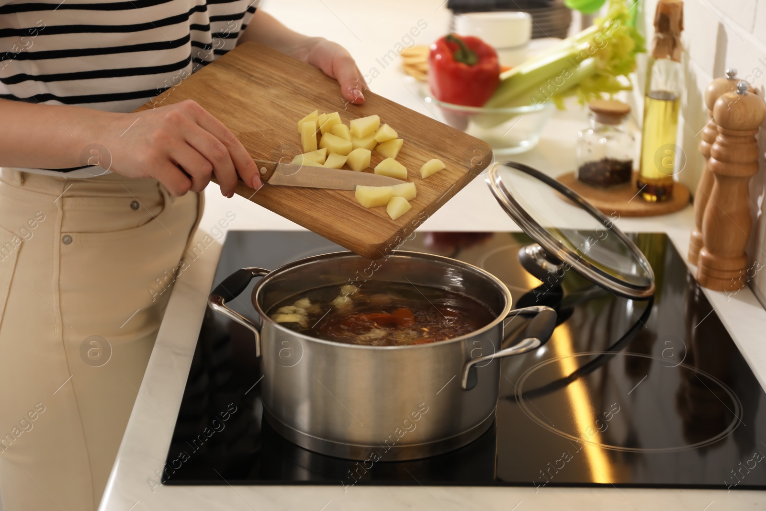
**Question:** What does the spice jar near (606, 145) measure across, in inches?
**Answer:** 2.9 in, roughly.

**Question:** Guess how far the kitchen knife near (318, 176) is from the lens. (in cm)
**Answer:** Looks like 104.0 cm.

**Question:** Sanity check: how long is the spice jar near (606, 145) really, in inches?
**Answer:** I make the spice jar near (606, 145) about 4.3 in.

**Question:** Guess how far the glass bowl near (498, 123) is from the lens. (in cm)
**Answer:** Maybe 157.3 cm.

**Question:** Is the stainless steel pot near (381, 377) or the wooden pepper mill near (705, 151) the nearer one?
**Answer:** That would be the stainless steel pot.

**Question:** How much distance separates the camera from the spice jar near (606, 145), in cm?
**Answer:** Approximately 145.2 cm.

